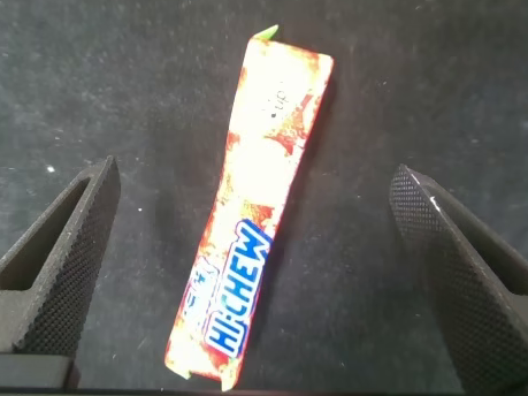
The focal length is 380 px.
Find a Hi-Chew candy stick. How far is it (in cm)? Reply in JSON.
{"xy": [283, 75], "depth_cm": 12.5}
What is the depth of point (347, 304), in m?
0.154
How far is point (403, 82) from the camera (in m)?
0.139
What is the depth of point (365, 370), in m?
0.158
